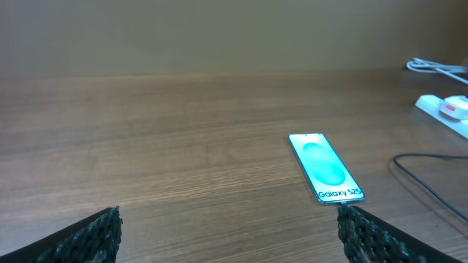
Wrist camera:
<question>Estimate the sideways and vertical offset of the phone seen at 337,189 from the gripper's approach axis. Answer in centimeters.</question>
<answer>Right: 14.7 centimeters, then down: 14.8 centimeters</answer>
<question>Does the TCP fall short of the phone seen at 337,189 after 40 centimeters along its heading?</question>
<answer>No</answer>
